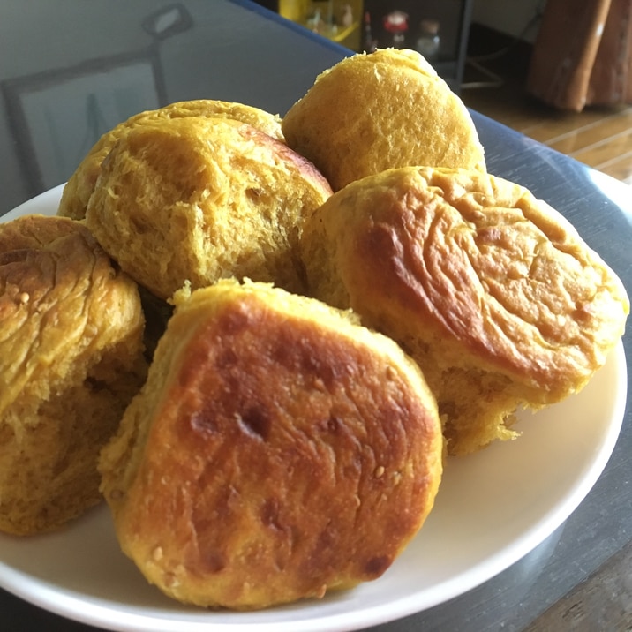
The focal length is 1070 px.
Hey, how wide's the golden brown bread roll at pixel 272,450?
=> 70 mm
